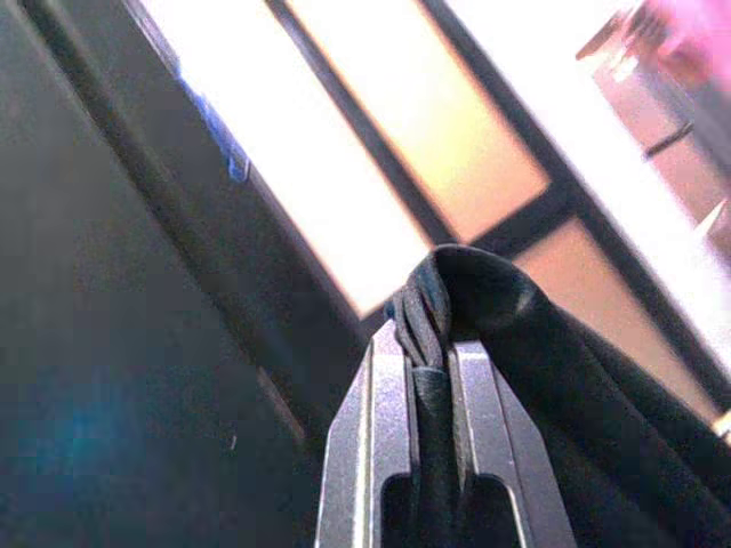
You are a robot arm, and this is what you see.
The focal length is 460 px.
(1) Depth to the surface at column 363, row 224, please. (Unit: m) Leave out the unit.
Solution: 0.975
(2) What is the depth value of the surface at column 417, row 346 in m? Leave out the unit.
Solution: 0.090
(3) Any idea how far the surface at column 417, row 346 is from the surface at column 408, row 154 in m? Leave out the unit.
Solution: 0.974
(4) i need the depth for the surface at column 602, row 203
(Unit: m) Leave out the unit.
Solution: 1.107
(5) closest to cam between the surface at column 511, row 295 and the surface at column 408, row 154?
Solution: surface at column 511, row 295
(6) I want to know how far the surface at column 440, row 337 is from the camera. (Unit: m) Leave out the unit.
Solution: 0.090
